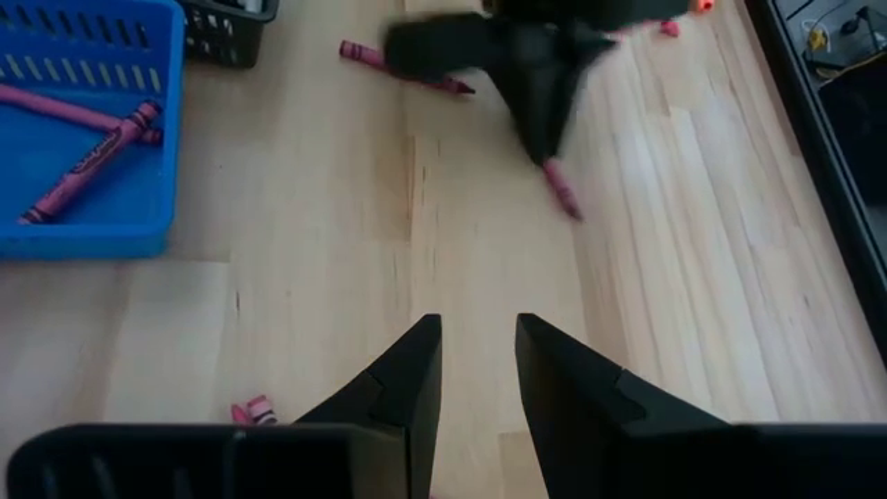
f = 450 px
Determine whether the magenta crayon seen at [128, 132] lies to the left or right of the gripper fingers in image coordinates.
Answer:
left
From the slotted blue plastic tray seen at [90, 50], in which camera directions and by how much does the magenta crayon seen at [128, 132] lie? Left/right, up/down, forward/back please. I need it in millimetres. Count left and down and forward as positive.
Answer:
-12, 36, 8
